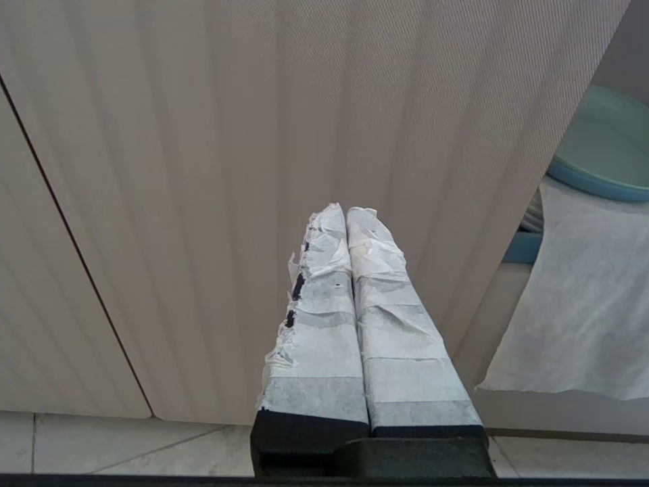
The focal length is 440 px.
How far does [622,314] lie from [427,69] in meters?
0.39

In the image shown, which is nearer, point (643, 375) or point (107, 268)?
point (107, 268)

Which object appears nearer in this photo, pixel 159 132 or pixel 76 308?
pixel 159 132

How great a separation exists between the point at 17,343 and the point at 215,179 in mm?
388

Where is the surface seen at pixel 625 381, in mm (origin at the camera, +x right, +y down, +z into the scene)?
(391, 179, 585)

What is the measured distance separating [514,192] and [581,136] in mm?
238

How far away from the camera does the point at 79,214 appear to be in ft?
1.28

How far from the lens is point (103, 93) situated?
31.1 cm

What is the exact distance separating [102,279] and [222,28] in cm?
29.4

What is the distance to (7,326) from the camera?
0.51 m

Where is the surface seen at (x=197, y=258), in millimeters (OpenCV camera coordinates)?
(-124, 14, 425)

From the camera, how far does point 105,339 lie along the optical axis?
1.721 feet

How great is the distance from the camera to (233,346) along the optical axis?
0.53 m

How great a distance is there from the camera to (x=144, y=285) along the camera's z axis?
1.488ft

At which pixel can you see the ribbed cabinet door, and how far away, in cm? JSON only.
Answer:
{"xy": [213, 170], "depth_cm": 35.4}

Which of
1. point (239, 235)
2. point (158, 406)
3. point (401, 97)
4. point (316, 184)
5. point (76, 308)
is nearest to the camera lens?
point (401, 97)

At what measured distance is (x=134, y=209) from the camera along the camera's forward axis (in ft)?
1.26

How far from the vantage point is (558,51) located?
0.29 metres
